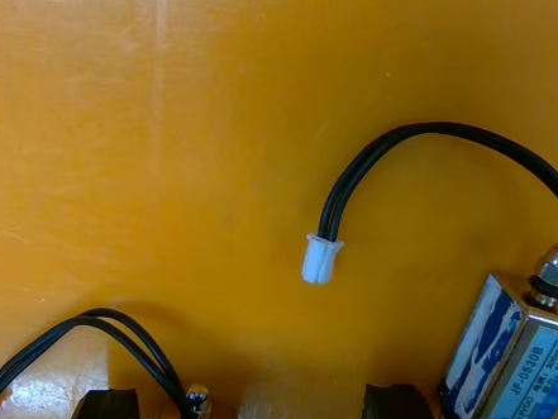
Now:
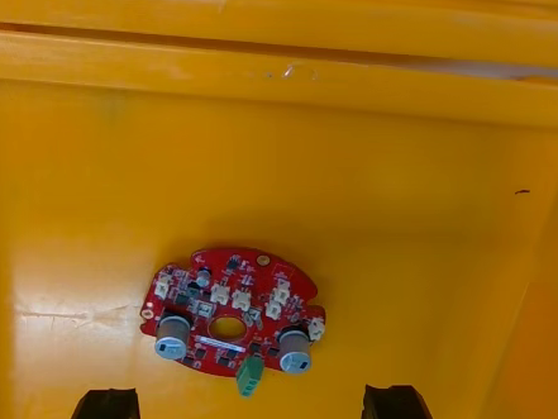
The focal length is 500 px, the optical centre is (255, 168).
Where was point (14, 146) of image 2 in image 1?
out of view
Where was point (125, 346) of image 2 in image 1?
out of view
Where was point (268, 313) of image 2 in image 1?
out of view
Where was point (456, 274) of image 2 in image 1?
out of view
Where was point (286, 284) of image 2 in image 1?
out of view
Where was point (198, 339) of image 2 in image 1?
out of view
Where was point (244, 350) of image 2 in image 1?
out of view
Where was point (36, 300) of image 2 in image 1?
out of view
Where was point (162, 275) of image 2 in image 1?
out of view
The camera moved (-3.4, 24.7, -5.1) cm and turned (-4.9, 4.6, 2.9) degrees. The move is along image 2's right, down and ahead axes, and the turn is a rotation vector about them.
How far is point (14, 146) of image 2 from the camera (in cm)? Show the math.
In image 1: out of view, so can't triangulate
Depth ≈ 22.4 cm
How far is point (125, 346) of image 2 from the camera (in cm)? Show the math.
In image 1: out of view, so can't triangulate
Depth ≈ 26.5 cm
